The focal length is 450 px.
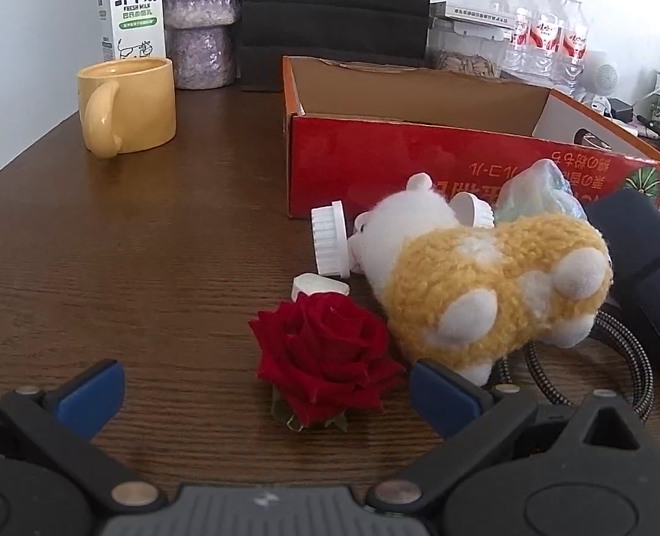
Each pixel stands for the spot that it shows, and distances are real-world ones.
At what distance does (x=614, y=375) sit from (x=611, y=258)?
0.250ft

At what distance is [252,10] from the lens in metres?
0.53

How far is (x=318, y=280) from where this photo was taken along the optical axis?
22.8 cm

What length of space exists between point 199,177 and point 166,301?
15.3cm

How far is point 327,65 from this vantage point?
44.4cm

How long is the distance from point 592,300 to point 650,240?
12.3 centimetres

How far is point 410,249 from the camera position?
0.601 feet

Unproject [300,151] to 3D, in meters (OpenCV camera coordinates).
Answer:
(-0.017, -0.071, 0.269)

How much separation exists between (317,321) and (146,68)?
374 mm

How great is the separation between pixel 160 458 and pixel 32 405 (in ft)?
0.28

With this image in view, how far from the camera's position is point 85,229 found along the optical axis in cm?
26.9

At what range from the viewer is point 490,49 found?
1.853 ft

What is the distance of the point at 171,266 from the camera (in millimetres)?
245

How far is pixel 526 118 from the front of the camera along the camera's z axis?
49.7cm

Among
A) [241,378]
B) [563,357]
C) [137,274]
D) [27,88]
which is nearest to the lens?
[241,378]

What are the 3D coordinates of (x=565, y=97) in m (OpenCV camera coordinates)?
(0.285, -0.195, 0.450)

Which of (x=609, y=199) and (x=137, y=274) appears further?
(x=609, y=199)

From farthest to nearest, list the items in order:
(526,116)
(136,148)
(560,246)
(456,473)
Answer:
(526,116) > (136,148) > (560,246) > (456,473)

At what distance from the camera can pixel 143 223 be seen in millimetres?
280

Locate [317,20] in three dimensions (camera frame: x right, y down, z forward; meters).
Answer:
(-0.009, -0.331, 0.539)

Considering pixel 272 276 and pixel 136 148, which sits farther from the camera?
pixel 136 148

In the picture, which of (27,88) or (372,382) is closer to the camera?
(372,382)

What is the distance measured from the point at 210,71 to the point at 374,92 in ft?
0.83
